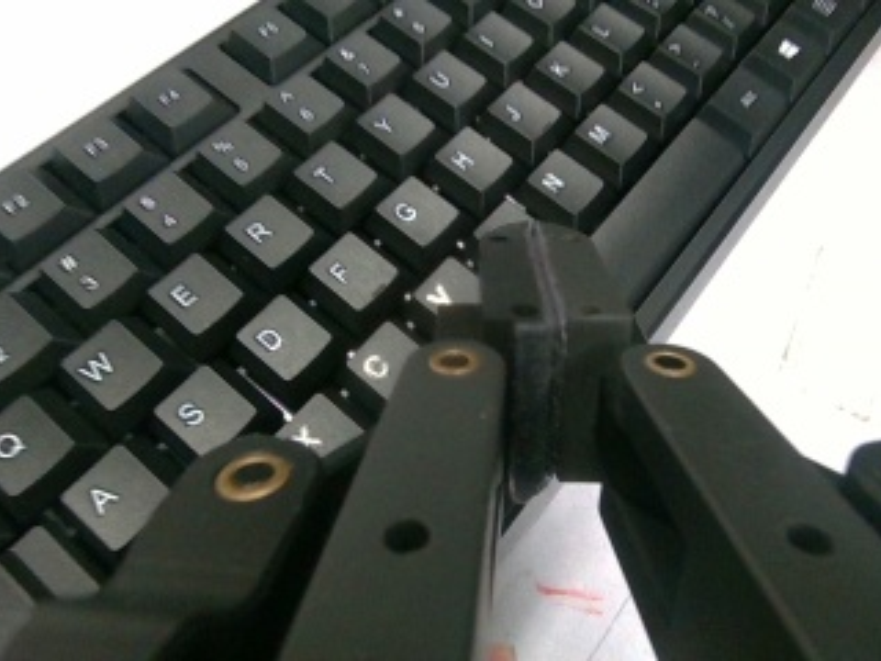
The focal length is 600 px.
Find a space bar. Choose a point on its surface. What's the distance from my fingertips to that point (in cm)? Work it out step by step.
Where the fingertips would meet: at (514, 304), depth ≈ 10.8 cm
Space bar: at (642, 235), depth ≈ 13.2 cm
Forward = object depth − fingertip depth = 13.2 − 10.8 = 2.4 cm
Right of the fingertips ≈ 2.9 cm
Down from the fingertips ≈ -1.6 cm
Straight-line distance = √(forward² + right² + down²) = √(2.4² + 2.9² + (-1.6)²) = 4.1 cm
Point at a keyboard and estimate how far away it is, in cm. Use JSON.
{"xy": [177, 290], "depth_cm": 11.4}
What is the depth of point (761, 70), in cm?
15.6
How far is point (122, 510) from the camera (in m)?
0.098
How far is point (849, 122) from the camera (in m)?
0.176
